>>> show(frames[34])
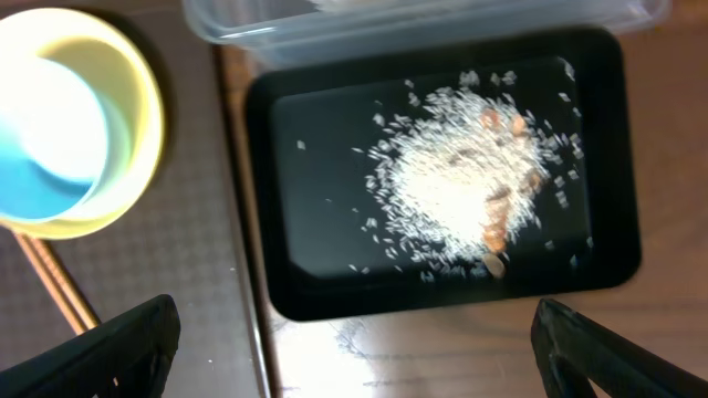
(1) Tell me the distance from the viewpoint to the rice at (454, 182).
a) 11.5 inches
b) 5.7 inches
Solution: a)
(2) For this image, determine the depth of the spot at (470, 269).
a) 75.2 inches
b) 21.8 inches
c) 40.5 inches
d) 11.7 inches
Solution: d)
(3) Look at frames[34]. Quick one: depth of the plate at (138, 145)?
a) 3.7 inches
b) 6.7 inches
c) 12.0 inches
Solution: c)
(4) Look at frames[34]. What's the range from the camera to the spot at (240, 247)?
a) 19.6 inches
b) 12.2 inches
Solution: b)
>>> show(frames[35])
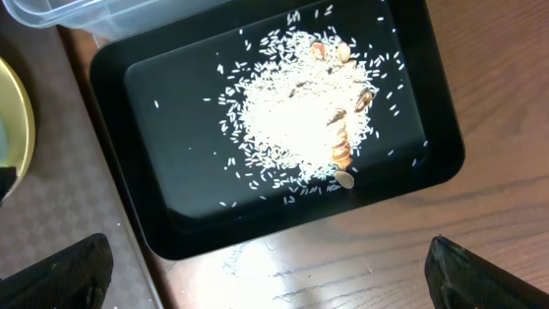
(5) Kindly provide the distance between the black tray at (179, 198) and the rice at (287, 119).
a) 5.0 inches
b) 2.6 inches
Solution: a)
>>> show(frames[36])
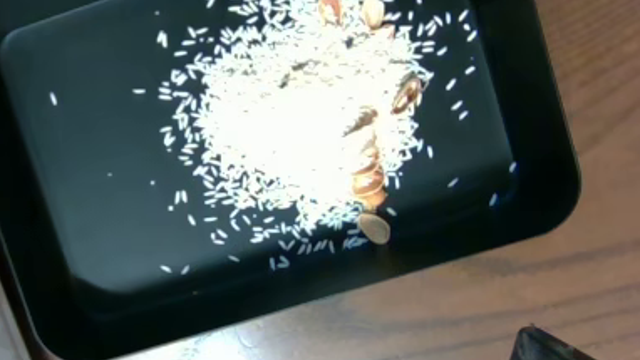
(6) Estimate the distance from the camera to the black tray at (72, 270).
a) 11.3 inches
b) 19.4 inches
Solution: a)
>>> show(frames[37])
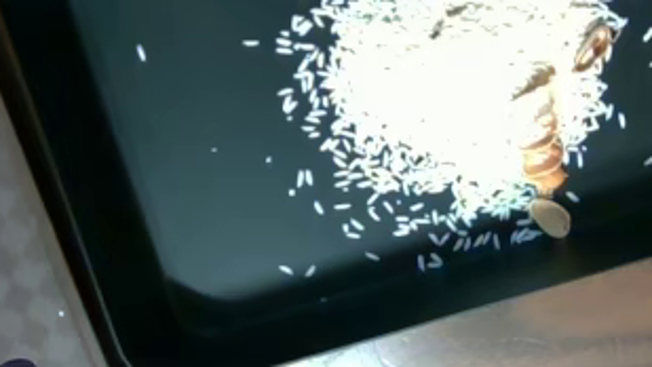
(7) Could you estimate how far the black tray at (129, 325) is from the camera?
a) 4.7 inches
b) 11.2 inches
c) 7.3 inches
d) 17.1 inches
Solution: b)
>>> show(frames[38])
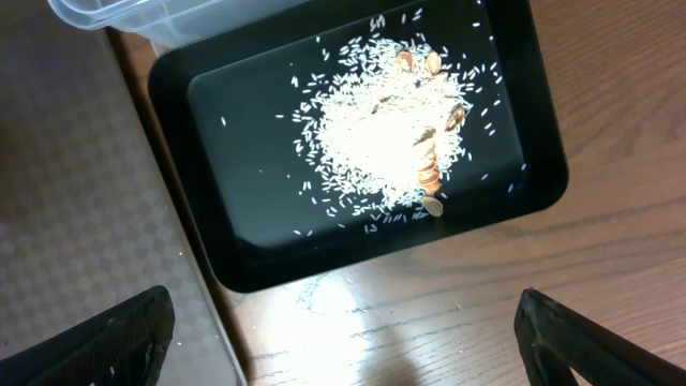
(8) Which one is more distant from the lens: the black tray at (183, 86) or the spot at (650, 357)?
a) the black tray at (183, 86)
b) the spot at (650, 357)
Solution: a)
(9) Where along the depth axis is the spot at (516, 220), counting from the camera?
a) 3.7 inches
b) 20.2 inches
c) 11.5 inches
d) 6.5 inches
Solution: c)
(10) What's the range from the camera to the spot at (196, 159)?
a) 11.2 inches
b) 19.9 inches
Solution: a)
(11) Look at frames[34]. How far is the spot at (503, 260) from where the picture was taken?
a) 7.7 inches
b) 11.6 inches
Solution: b)
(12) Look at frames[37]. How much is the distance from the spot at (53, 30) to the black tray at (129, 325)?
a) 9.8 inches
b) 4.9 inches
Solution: b)
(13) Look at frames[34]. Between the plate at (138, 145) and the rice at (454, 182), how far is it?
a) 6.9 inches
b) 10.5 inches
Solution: b)
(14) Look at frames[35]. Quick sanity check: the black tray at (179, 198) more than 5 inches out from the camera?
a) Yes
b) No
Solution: a)
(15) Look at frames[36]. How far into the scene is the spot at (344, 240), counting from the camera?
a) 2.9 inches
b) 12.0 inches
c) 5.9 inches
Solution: b)
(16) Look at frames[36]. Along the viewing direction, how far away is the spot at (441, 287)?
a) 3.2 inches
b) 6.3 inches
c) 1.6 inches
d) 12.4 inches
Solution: d)
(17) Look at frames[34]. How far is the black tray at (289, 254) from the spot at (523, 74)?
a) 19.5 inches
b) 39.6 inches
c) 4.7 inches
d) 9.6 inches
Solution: d)
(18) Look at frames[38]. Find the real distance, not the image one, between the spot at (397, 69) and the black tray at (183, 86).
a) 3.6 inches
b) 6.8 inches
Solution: b)
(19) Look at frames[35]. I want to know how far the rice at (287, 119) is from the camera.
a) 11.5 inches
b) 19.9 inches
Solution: a)
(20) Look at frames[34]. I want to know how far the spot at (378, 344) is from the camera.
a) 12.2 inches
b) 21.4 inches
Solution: a)
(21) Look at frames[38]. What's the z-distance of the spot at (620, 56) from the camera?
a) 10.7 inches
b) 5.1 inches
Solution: a)
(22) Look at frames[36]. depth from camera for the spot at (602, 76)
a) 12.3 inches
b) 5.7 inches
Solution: a)
